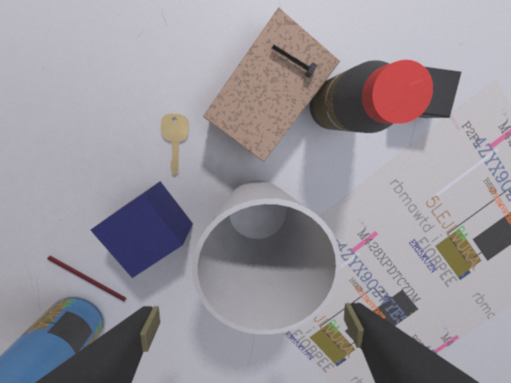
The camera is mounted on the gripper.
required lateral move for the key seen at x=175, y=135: left
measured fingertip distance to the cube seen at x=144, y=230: 127 millimetres
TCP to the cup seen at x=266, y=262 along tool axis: 107 millimetres
